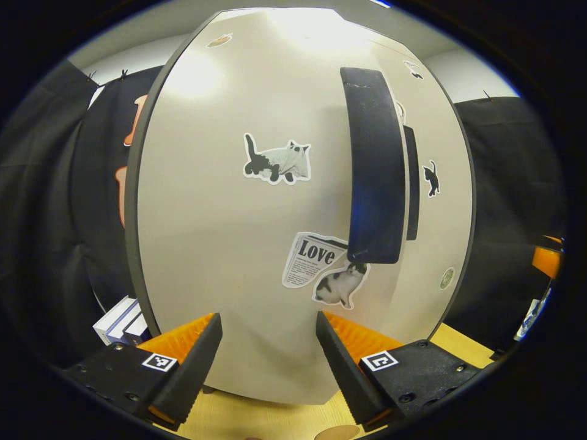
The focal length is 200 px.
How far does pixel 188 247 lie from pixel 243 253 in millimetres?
56

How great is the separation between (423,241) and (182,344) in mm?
271

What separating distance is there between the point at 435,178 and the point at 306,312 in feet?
0.834

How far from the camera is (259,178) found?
17.3cm

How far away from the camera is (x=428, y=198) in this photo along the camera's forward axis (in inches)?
8.27

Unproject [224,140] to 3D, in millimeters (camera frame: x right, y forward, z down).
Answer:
(-64, 165, -87)

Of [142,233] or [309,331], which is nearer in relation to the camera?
[142,233]

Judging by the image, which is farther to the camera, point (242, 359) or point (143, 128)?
point (242, 359)

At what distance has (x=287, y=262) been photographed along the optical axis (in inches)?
7.16

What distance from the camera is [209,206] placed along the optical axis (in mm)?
168

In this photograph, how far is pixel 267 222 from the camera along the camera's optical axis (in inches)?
6.97

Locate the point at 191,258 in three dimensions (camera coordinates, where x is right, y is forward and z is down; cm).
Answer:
(-9.9, 16.9, 4.3)

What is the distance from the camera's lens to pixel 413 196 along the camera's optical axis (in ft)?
0.569

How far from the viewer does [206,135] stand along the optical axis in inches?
6.39

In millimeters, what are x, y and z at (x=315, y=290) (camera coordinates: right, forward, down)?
(24, 187, 81)

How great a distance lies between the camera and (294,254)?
182 mm

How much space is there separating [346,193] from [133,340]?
39.0 cm

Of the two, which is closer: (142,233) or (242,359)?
(142,233)

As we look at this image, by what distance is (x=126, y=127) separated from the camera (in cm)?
47.2

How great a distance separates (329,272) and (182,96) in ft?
0.892

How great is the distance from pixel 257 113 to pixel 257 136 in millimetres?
31
